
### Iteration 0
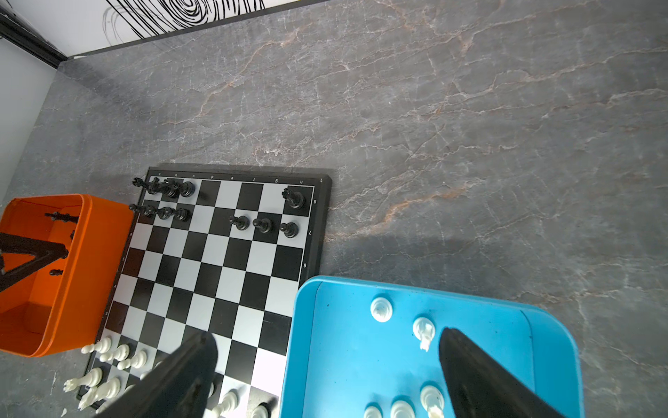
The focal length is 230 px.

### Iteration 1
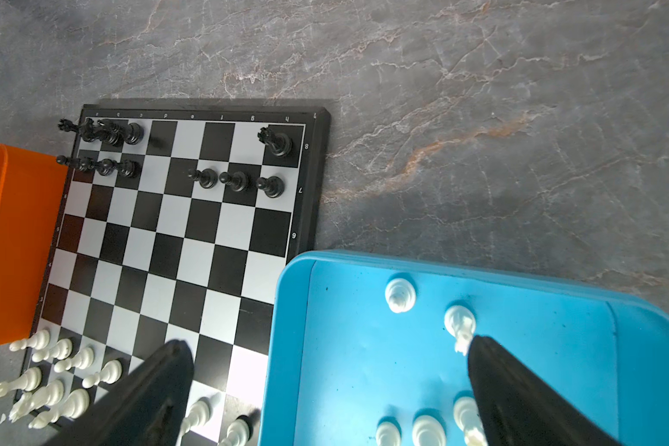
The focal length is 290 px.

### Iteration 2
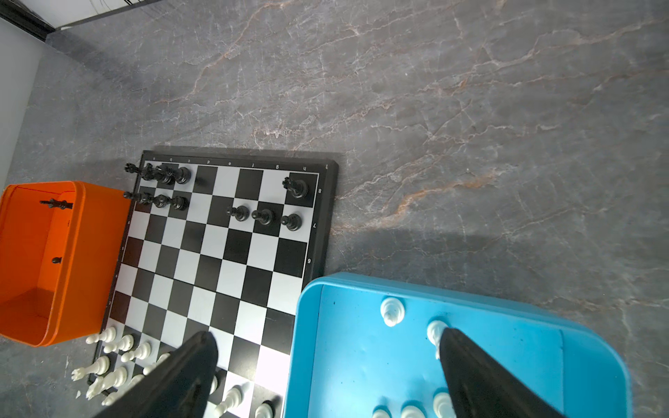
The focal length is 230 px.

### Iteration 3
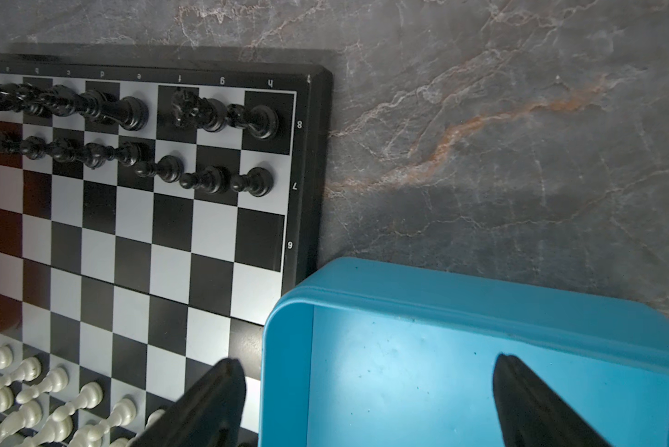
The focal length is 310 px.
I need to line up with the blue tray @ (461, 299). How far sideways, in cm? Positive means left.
-4.2
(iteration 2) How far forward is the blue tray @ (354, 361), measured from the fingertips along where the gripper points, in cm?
6.5
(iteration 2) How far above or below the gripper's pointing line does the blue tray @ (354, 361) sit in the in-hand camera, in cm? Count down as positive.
+11.8
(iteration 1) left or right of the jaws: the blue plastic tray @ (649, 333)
right
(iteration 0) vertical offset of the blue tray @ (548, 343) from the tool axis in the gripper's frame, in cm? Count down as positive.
+6.2
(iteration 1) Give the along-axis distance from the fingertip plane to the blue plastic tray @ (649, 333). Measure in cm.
2.7
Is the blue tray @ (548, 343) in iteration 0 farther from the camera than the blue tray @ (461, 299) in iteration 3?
yes
